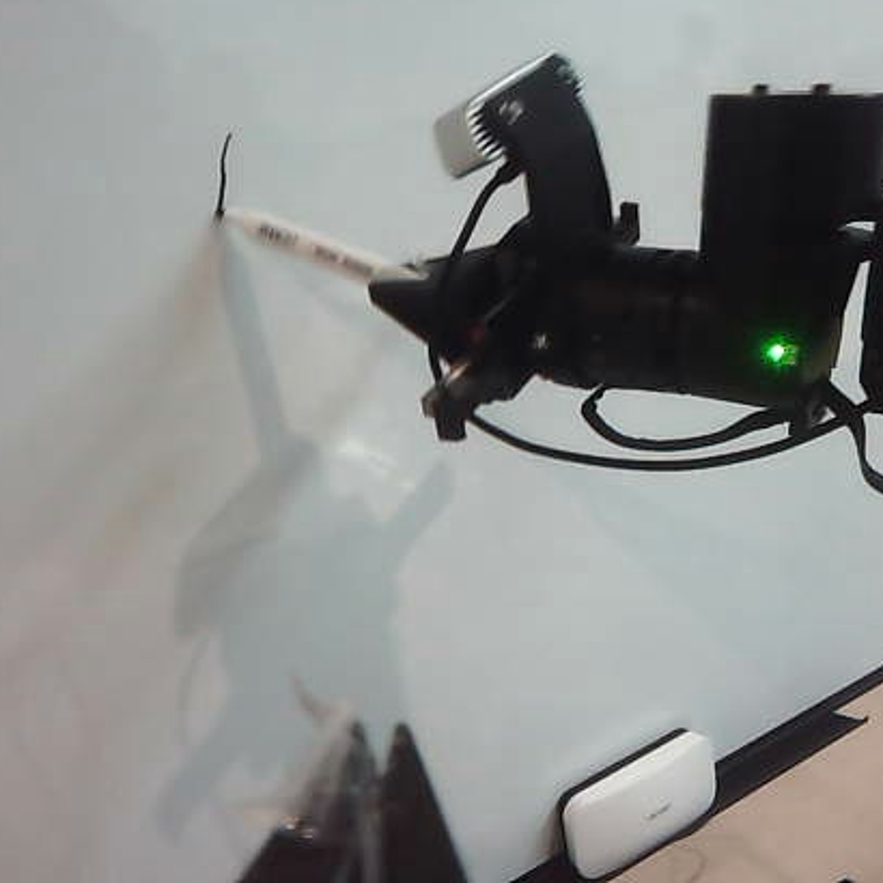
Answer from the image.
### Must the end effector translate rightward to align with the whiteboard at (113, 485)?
No.

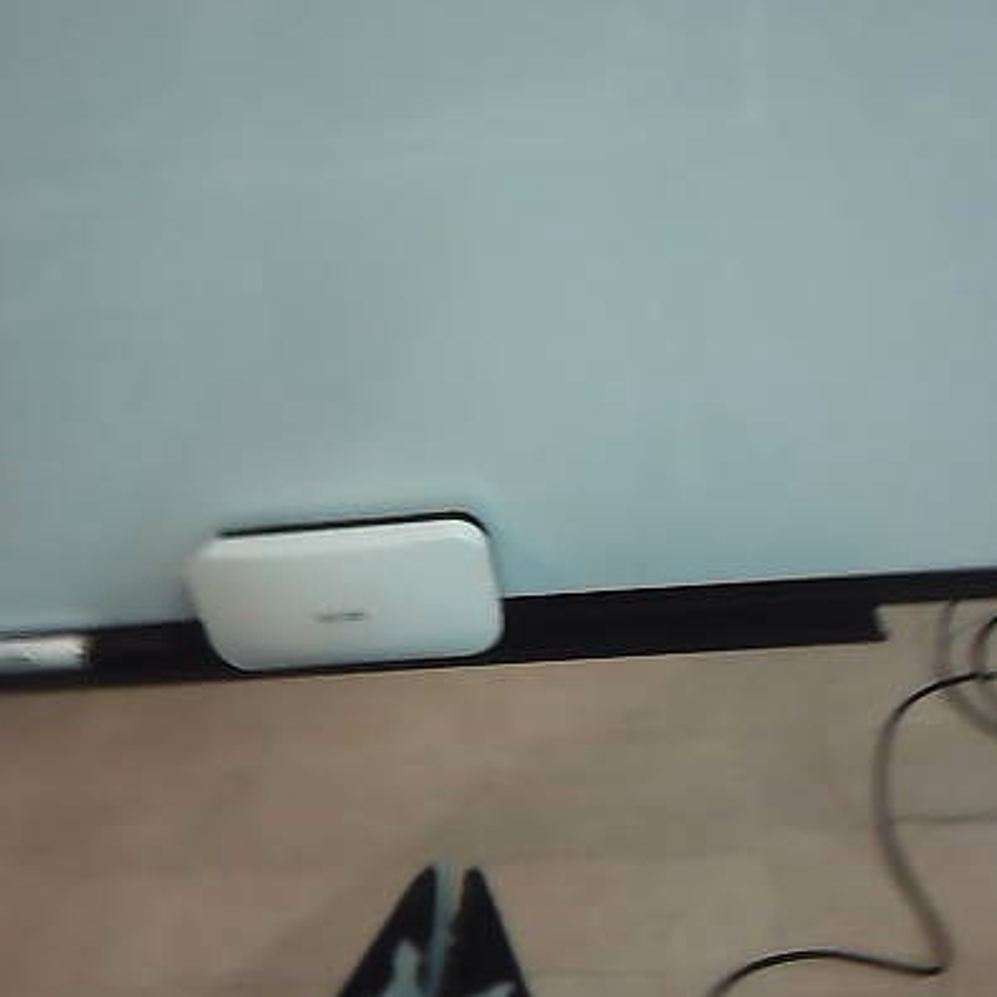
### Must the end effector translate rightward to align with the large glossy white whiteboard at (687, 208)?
Yes.

